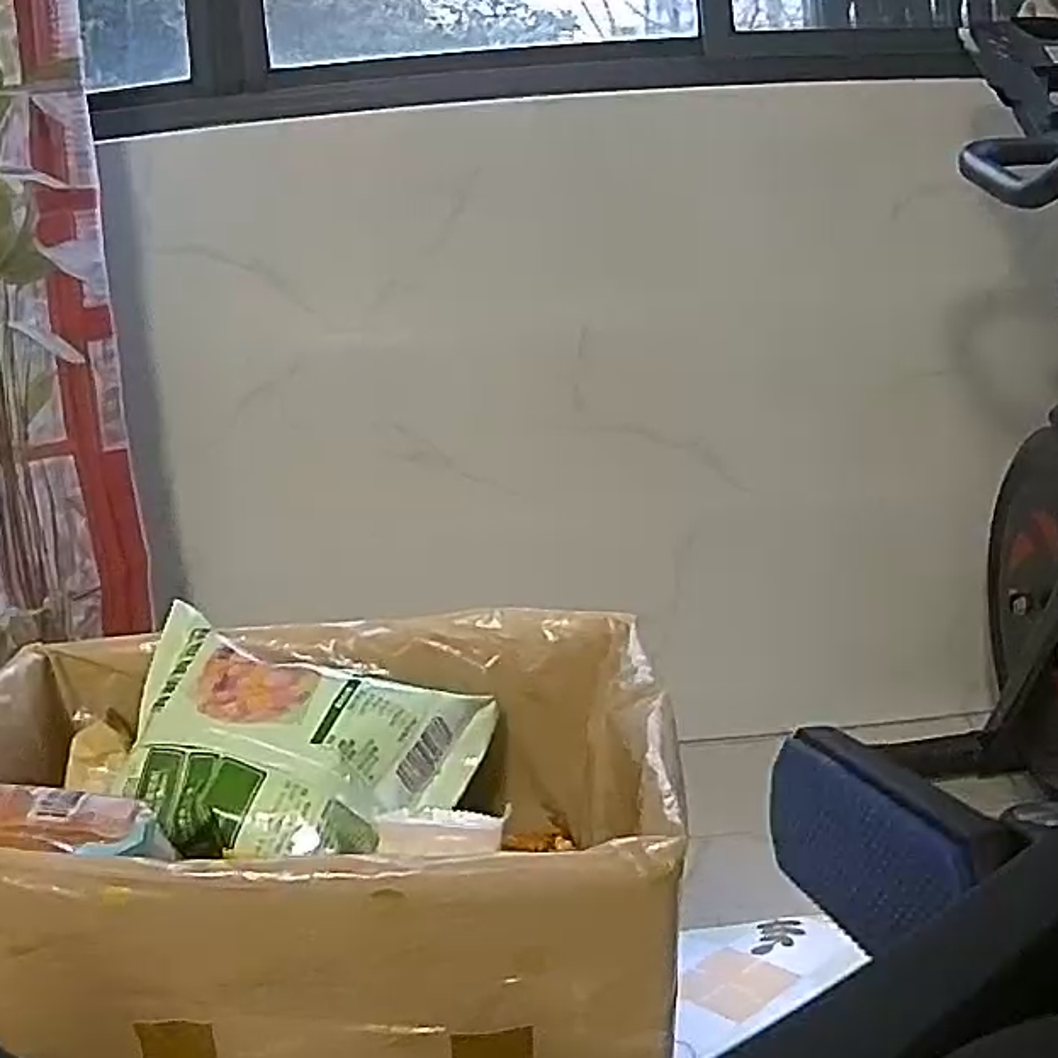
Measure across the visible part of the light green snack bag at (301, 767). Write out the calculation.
Real size ~ 12.9 cm
Opposite edges: (140, 717), (427, 806)
Apparent size = sqrt((427 - 140)**2 + (806 - 717)**2) = 300 px
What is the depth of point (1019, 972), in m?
0.07
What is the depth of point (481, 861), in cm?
37.9
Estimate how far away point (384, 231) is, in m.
1.77
